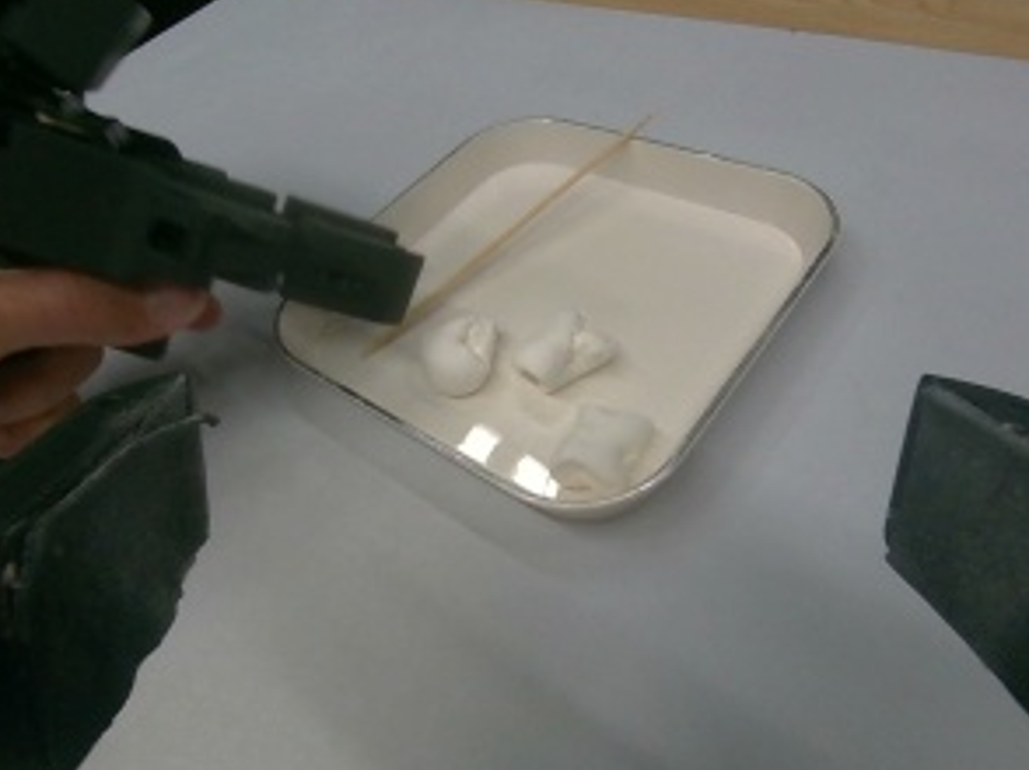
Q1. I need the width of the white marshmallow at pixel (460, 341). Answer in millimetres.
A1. Roughly 22 mm

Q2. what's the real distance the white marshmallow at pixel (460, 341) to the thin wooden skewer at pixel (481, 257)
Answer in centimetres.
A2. Roughly 5.8 cm

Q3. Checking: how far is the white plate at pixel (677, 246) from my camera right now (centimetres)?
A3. Roughly 26.9 cm

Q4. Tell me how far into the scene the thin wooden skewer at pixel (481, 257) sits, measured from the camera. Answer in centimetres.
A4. Roughly 28.9 cm

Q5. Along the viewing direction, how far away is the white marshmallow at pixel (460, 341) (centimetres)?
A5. Roughly 24.2 cm

